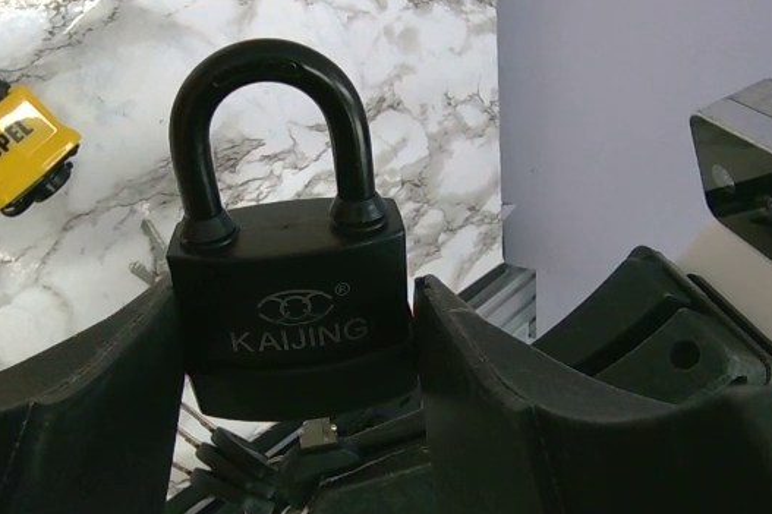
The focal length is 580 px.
### Give me the width of the black padlock located at (290, 289), please. Measure in centimetres.
5.0 cm.

### When you look at this picture and think about how far things are from the camera, which would you say is nearer, the smaller yellow padlock located at (13, 150) or the black padlock located at (290, 289)?
The black padlock.

